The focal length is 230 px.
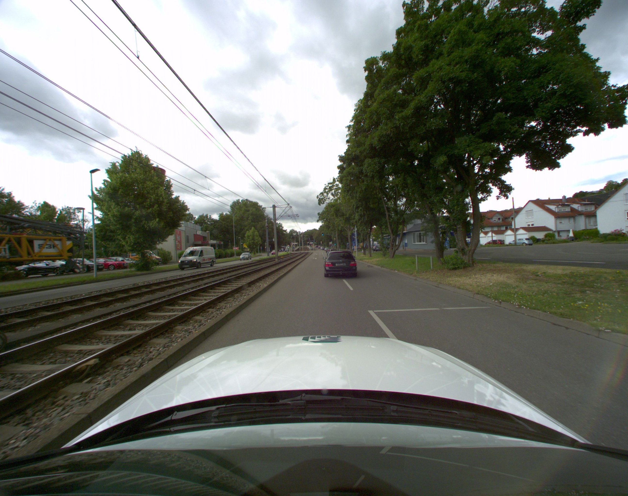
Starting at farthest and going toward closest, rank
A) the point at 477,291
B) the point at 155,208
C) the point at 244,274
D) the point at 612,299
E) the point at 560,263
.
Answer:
the point at 155,208 > the point at 244,274 > the point at 560,263 > the point at 477,291 > the point at 612,299

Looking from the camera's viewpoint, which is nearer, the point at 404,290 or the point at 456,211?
the point at 404,290

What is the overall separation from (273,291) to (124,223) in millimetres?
19897

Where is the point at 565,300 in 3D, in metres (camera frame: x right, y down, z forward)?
(5.50, 1.19, 5.24)

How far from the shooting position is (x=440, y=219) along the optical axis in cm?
1148

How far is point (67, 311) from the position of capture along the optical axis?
238 inches

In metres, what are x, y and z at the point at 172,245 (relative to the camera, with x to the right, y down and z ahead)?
(-28.63, -0.28, 46.12)

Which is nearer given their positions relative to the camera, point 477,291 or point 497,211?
point 477,291

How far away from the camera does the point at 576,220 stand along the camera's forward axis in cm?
5101

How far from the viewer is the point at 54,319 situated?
18.6ft

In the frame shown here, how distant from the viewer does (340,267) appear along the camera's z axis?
11.7 m

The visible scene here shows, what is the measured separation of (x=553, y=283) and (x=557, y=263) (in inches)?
197

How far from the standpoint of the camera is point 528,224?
56.6 m

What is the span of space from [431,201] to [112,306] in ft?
41.7

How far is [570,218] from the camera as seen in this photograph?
166ft

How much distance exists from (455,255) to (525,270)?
2.93 m

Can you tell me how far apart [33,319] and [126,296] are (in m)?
2.03

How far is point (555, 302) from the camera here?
513 cm

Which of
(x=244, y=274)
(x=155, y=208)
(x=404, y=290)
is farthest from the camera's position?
(x=155, y=208)

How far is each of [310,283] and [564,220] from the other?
66756 mm

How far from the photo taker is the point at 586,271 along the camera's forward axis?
23.3ft

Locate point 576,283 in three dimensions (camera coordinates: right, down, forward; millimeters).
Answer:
(6715, 954, 6117)

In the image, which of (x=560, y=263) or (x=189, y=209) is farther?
(x=189, y=209)
